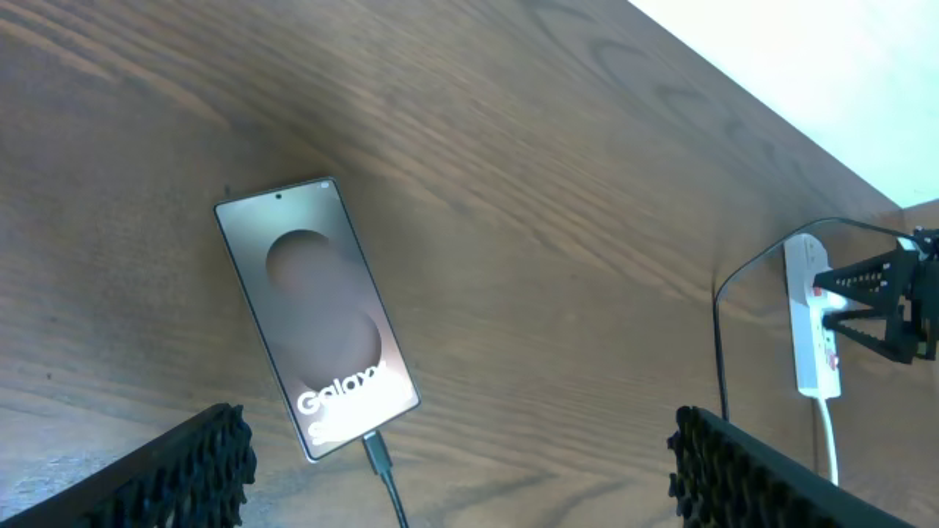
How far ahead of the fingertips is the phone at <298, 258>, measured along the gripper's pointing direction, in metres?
About 0.193 m.
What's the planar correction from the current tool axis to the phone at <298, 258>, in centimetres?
The gripper should go 10.7 cm to the left and 5.3 cm down.
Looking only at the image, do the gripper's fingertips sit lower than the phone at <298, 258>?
Yes.
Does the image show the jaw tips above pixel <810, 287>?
No.
